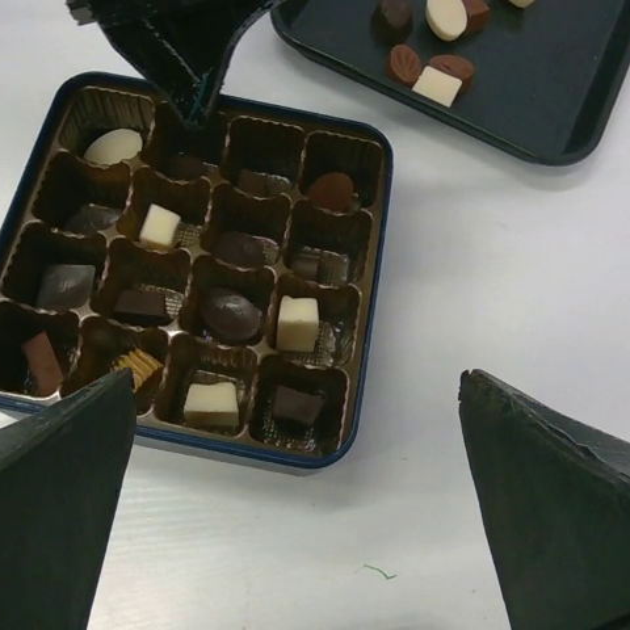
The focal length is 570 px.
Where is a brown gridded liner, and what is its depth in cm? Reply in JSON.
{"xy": [294, 145], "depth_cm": 31.7}
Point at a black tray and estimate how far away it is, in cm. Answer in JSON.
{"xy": [549, 53], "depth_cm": 41.9}
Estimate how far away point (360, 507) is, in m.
0.30
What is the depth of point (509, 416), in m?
0.11
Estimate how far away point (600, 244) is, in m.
0.37
